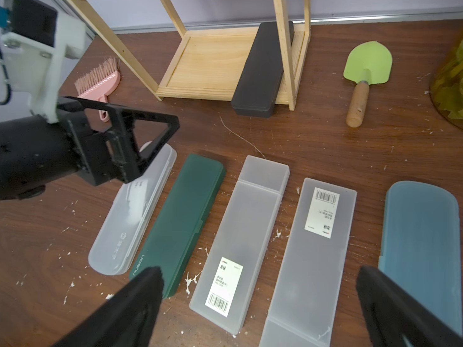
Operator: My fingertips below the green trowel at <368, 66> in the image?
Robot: yes
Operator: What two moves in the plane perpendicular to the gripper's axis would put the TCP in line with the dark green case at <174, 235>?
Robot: left 12.0 cm, down 15.3 cm
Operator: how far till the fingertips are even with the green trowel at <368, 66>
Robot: approximately 34.3 cm
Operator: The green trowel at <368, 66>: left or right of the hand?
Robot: right
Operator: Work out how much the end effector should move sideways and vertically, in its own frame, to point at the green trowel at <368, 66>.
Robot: right 20.4 cm, up 5.8 cm
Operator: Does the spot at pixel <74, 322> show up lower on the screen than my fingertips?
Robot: yes
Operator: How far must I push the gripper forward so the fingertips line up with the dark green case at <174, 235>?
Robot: approximately 17.7 cm
